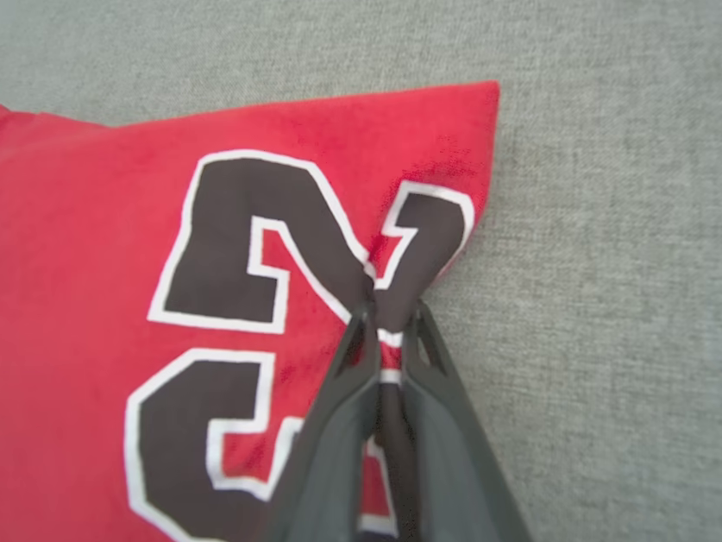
(1) Between the point at <456, 5> and the point at <520, 174>, what's closest to the camera?
Solution: The point at <520, 174>.
(2) Depth reading at the point at <530, 369>, in millimetres? A rough figure will do.
Solution: Approx. 95 millimetres.
(3) Does the point at <462, 413> appear closer to the camera than the point at <616, 286> in this picture? True or false?
Solution: True.
(4) Give the depth of the point at <700, 162> relative to the camera. (Unit: millimetres) A rough figure will do.
Solution: Approx. 98 millimetres.
